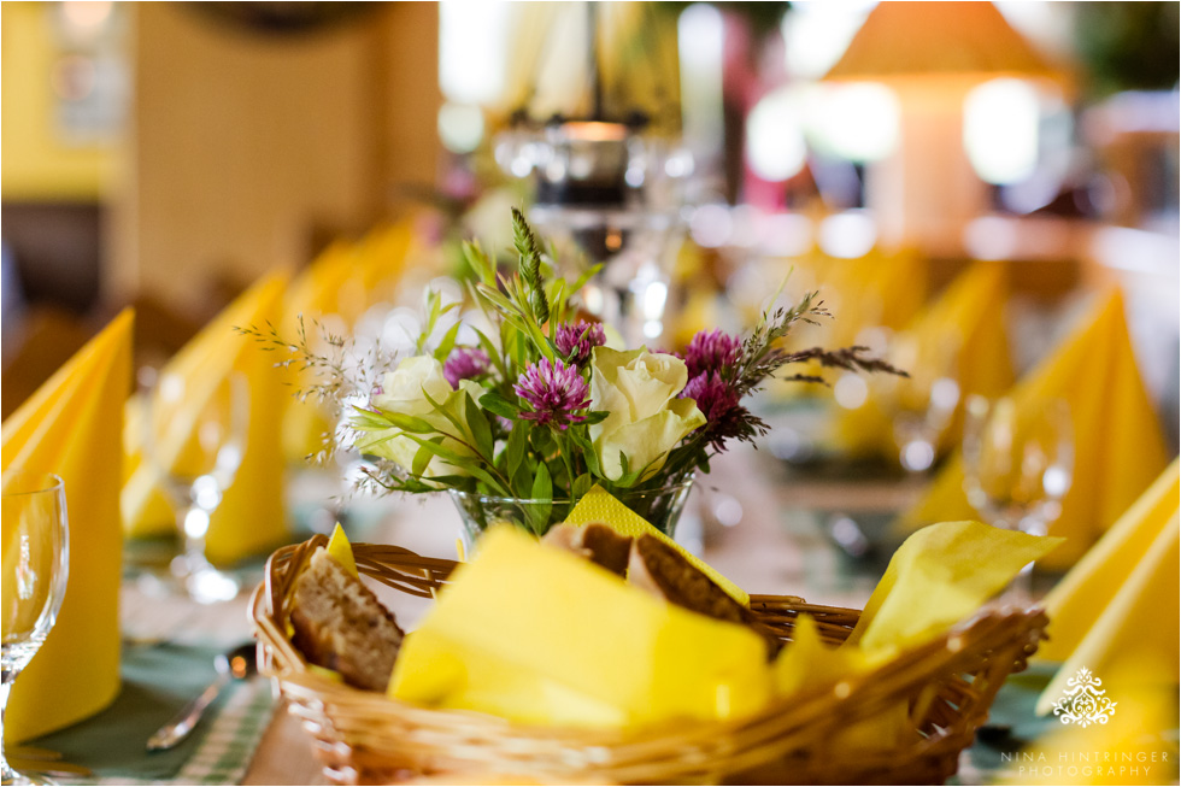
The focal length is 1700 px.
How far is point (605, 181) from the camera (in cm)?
130.6
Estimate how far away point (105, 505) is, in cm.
94.2
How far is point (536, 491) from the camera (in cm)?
77.9
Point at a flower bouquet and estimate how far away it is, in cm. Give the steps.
Pixel: (547, 398)
Edge pixels: (301, 393), (894, 369)
Apparent size = √((894 − 301)² + (393 − 369)²) = 593 px
Actual size ≈ 27.2 cm
Distance = focal length × actual size ÷ apparent size = 1700 × 27.2 ÷ 593 = 78.0 cm
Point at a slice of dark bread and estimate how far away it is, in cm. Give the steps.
Pixel: (688, 586)
Edge pixels: (632, 551), (781, 645)
Apparent size = √((781 − 632)² + (645 − 551)²) = 176 px
Actual size ≈ 7.1 cm
Distance = focal length × actual size ÷ apparent size = 1700 × 7.1 ÷ 176 = 68.6 cm
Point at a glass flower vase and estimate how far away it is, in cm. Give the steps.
Pixel: (560, 509)
Edge pixels: (459, 516), (683, 504)
Apparent size = √((683 − 459)² + (516 − 504)²) = 224 px
Actual size ≈ 10.5 cm
Distance = focal length × actual size ÷ apparent size = 1700 × 10.5 ÷ 224 = 79.7 cm
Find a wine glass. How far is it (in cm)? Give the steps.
Pixel: (195, 462)
Edge pixels: (193, 375), (203, 602)
Apparent size = √((203 − 193)² + (602 − 375)²) = 227 px
Actual size ≈ 15.2 cm
Distance = focal length × actual size ÷ apparent size = 1700 × 15.2 ÷ 227 = 113.8 cm
